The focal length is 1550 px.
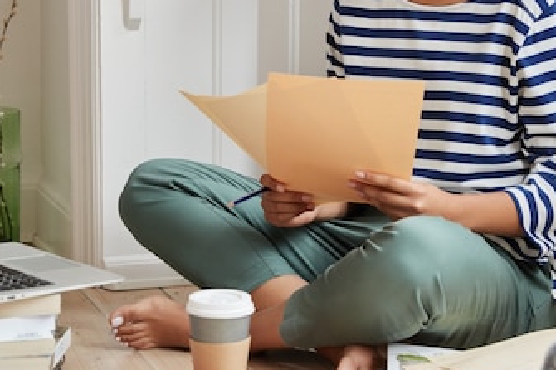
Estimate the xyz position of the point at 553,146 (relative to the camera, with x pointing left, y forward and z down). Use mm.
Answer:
(-380, 2150, -53)

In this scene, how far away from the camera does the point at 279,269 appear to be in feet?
7.42

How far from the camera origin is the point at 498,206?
211cm

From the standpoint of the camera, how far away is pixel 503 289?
2.12 m

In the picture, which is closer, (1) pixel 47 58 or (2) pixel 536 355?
(2) pixel 536 355

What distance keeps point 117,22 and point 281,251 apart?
1.94 feet

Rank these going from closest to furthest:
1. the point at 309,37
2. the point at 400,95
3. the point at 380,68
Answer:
1. the point at 400,95
2. the point at 380,68
3. the point at 309,37

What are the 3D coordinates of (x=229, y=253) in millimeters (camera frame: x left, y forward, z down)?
(71, 2282, 100)

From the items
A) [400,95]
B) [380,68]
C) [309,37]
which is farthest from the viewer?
[309,37]

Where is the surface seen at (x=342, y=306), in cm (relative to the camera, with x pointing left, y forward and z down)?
(-9, 207, 16)

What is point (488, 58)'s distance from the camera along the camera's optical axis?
2180mm

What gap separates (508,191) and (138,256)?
833 mm

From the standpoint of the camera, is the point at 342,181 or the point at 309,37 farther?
the point at 309,37

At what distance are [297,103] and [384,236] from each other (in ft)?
0.71

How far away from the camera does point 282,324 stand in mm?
2160

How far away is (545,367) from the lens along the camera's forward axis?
1299mm

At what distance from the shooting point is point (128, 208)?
7.85 ft

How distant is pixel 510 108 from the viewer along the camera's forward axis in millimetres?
2185

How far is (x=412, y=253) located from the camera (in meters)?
2.03

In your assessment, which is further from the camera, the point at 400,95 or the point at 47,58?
the point at 47,58

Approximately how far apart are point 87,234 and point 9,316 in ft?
2.42

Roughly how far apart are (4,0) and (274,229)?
97 centimetres

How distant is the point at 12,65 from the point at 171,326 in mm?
966
